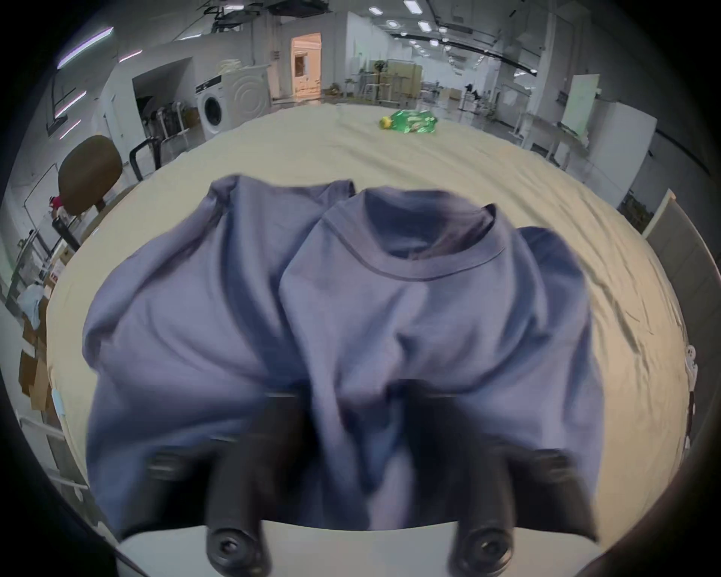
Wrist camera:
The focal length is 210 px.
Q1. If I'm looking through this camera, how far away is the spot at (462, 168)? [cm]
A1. 27.6

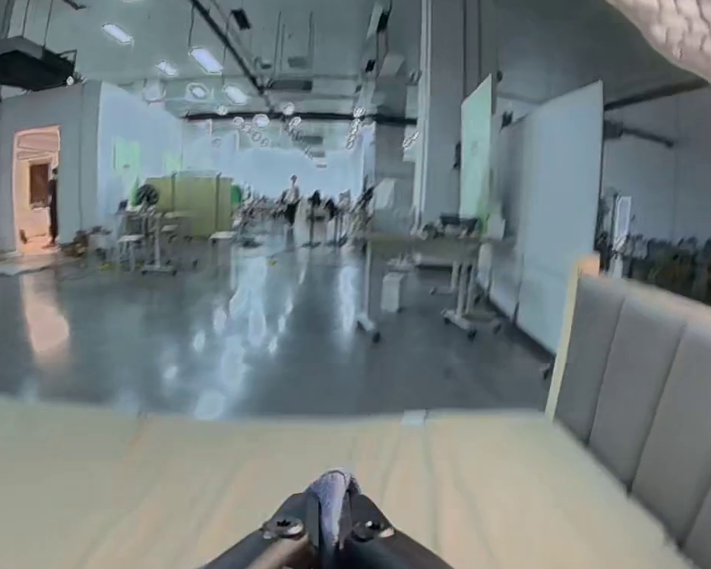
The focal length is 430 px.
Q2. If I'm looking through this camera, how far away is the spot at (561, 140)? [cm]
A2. 265.8

